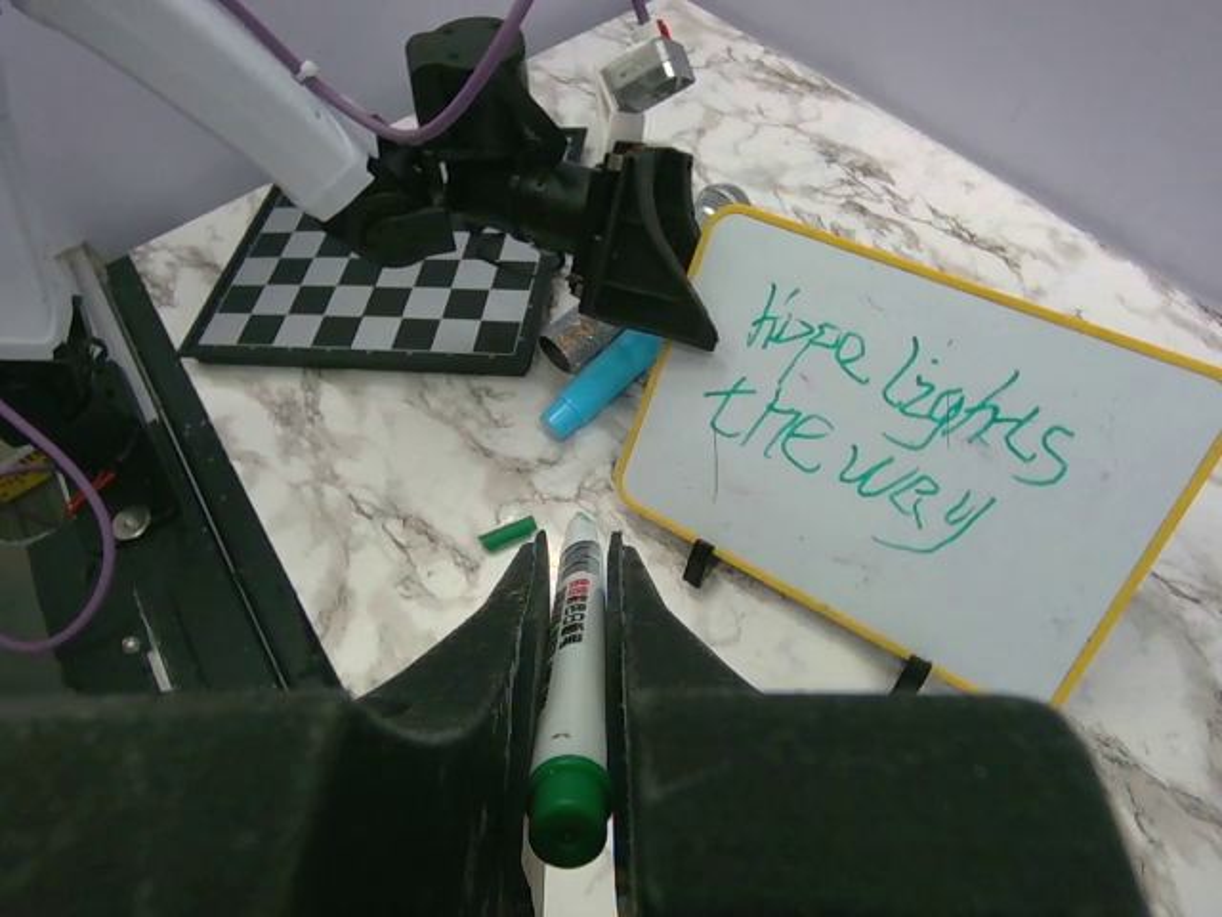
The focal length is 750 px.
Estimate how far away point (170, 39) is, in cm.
36.3
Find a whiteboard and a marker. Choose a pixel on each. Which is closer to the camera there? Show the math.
Whiteboard: at (948, 463), depth ≈ 42.2 cm
Marker: at (569, 782), depth ≈ 8.4 cm
Compare the depths: 8.4 < 42.2
Closer to the camera: marker
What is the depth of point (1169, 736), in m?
0.431
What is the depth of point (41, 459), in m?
0.622
